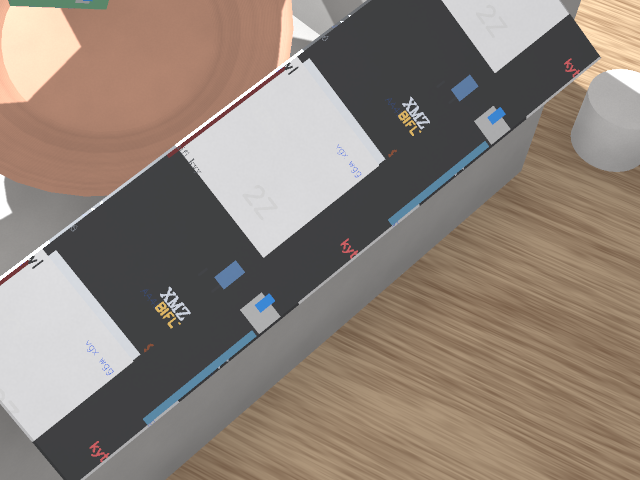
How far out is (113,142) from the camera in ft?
1.564

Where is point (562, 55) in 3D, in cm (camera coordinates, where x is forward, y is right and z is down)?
(29.2, 7.2, -5.5)

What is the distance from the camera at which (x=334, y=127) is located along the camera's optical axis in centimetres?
27.6

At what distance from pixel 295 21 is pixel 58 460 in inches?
14.43

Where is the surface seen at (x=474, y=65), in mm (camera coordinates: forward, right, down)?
(286, 45, -51)

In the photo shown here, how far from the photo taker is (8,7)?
0.500m

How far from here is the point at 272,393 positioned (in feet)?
1.443

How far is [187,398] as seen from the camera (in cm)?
37.7

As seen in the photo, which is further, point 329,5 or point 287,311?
point 329,5

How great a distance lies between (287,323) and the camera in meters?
0.405

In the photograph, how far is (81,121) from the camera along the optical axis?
483 millimetres

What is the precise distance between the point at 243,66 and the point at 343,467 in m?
0.202

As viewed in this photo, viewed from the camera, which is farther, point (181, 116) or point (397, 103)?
point (181, 116)

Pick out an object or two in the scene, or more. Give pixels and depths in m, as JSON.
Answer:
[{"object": "cylinder", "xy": [610, 122], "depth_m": 0.495}]

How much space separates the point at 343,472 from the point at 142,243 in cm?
19.4

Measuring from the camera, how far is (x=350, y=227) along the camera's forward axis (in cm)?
27.6

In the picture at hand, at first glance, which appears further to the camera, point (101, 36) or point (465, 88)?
point (101, 36)

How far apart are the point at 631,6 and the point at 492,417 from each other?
29.3 centimetres
